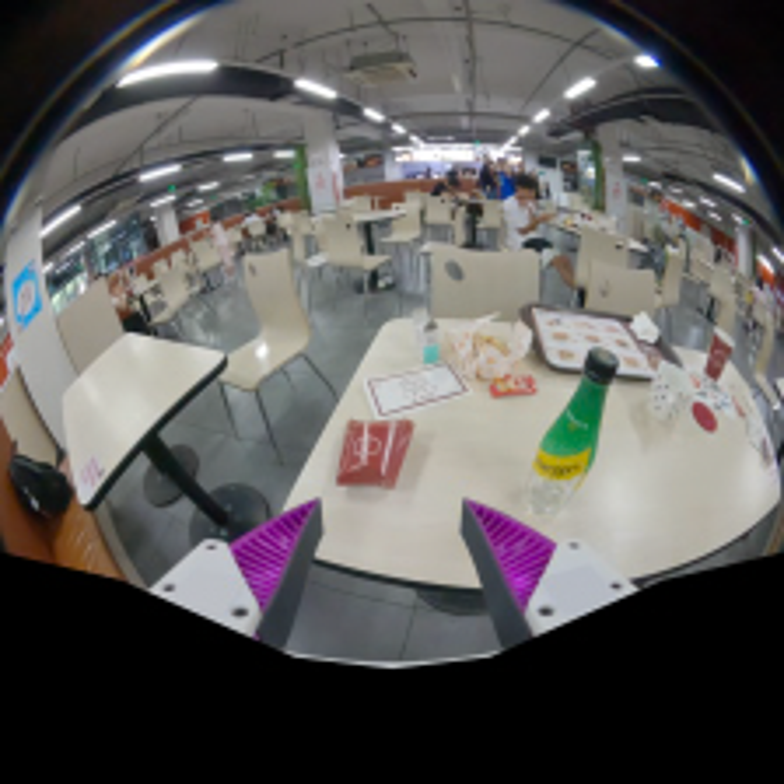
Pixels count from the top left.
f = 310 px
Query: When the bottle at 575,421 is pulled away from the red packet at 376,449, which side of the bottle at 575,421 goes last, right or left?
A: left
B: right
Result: A
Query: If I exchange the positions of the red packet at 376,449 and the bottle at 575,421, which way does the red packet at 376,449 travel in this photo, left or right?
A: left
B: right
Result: B
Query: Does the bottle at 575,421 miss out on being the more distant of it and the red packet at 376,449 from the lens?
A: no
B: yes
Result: B
